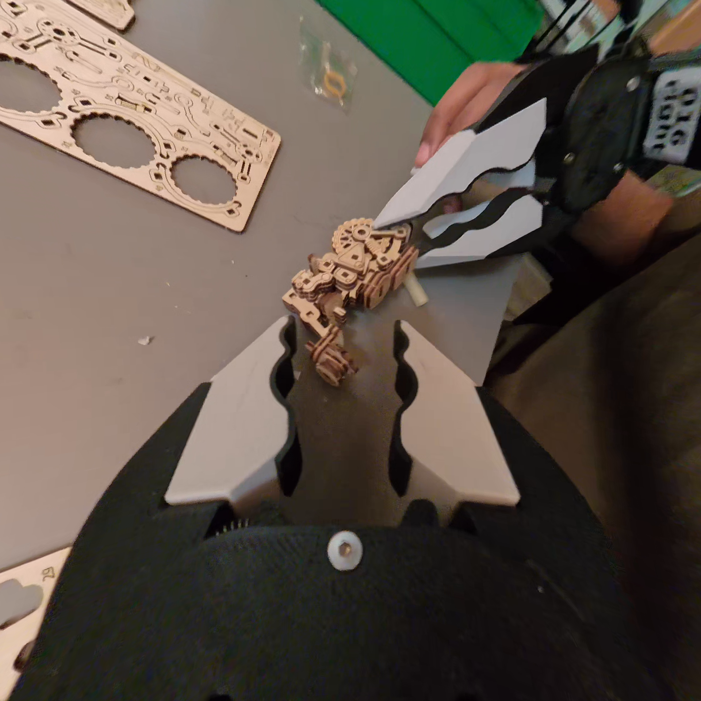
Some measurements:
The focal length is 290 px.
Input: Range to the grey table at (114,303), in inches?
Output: 5.1 inches
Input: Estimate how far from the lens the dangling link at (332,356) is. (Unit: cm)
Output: 14.0 centimetres
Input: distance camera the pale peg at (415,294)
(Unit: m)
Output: 0.211 metres
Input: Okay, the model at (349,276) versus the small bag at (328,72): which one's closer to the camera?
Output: the model
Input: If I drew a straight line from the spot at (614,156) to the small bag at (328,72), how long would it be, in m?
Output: 0.221 metres
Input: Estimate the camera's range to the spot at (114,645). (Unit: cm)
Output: 4.0 centimetres
